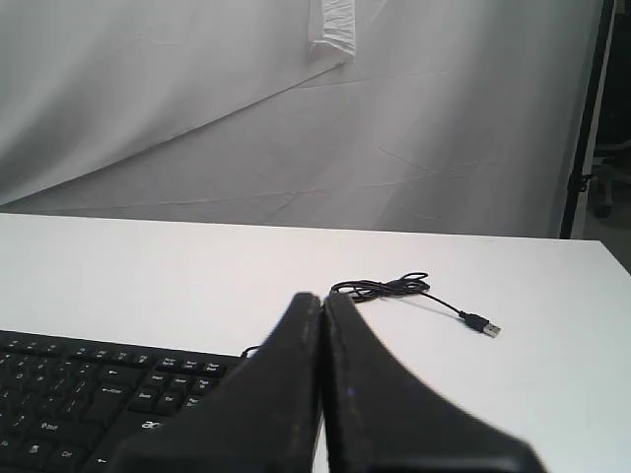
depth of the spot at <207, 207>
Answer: 130.4 cm.
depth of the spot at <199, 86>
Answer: 117.1 cm.
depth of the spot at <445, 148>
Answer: 115.4 cm.
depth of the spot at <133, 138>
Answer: 122.4 cm.
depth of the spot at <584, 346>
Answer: 45.3 cm.
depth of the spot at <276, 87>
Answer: 115.4 cm.
